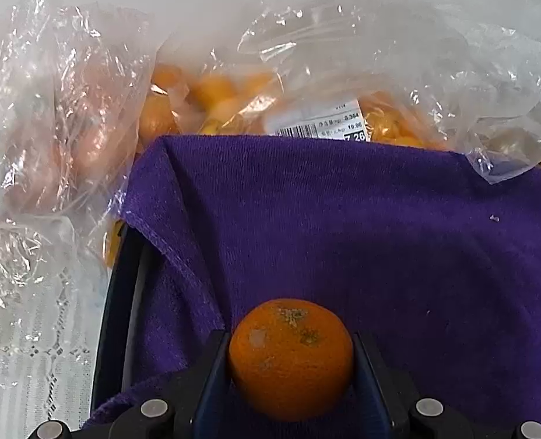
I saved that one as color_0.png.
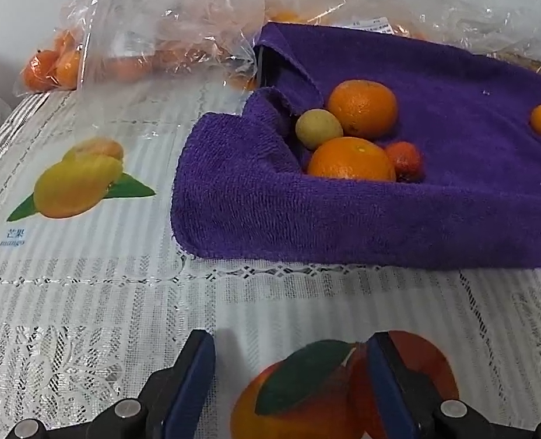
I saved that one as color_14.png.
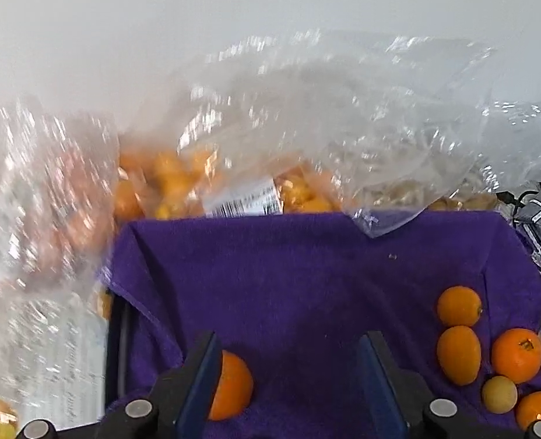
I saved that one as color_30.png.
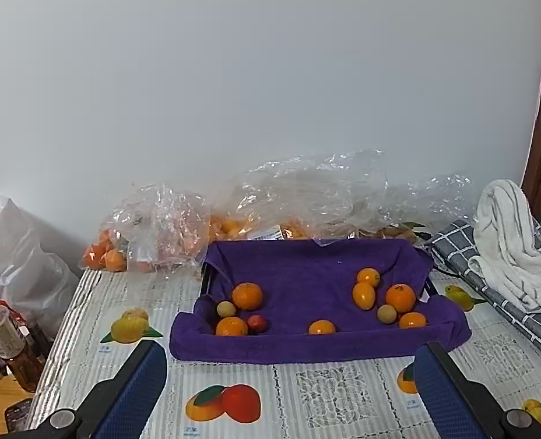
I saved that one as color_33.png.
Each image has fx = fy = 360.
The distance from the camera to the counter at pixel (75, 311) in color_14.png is 13cm.
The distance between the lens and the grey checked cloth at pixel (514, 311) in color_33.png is 43cm.
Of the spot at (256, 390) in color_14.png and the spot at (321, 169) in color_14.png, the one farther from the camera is the spot at (321, 169) in color_14.png.
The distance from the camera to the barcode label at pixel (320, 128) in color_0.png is 20cm.
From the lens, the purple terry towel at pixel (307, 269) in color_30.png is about 27cm away.
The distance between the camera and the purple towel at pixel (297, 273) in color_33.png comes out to 55cm.
